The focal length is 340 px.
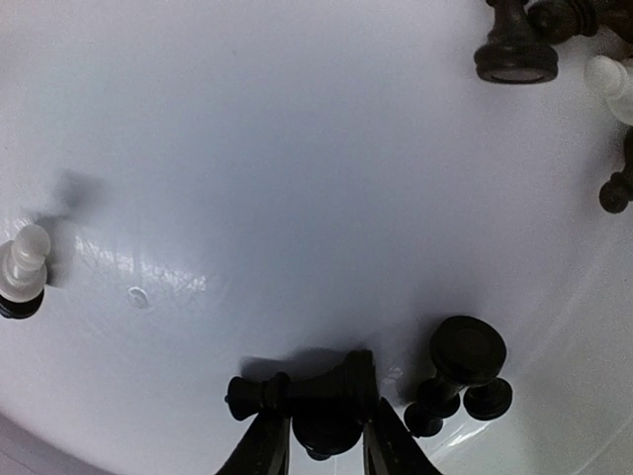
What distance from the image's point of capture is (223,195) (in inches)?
2.48

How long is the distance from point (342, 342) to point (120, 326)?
0.059m

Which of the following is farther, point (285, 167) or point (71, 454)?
point (71, 454)

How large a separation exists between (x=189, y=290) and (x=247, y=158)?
0.033 meters

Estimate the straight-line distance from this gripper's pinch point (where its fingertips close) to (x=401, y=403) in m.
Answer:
0.023

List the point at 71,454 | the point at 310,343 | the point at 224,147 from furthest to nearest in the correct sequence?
the point at 71,454 → the point at 310,343 → the point at 224,147

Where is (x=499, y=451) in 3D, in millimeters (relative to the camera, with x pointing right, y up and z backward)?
(63, -76, -90)

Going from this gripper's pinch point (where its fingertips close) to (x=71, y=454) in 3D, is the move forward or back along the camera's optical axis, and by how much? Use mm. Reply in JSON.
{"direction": "forward", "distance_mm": 21}

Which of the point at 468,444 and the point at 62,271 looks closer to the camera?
the point at 62,271

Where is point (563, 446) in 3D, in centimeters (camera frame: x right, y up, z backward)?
(7.6, -6.7, -7.2)

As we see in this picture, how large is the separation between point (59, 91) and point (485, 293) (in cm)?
10.8

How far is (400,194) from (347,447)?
63 mm

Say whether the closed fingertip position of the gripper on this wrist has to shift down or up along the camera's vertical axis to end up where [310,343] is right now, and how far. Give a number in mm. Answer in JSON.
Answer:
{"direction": "up", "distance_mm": 28}

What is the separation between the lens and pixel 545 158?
0.204ft

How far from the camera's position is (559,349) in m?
0.082

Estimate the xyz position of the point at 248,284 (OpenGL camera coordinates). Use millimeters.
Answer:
(-16, -11, -72)

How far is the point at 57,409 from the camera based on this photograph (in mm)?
95

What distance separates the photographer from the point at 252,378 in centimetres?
8.5

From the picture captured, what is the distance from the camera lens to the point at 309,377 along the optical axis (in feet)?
0.281

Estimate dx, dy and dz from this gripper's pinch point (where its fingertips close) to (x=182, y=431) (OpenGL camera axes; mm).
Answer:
(-51, -15, -5)

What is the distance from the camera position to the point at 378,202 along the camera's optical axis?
2.58 inches

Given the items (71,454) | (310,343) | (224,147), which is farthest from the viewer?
(71,454)

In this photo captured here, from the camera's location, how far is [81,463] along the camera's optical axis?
0.114m

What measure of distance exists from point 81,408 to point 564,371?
0.170 m

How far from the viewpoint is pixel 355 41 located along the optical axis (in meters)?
0.052

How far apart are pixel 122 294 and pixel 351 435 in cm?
6.7
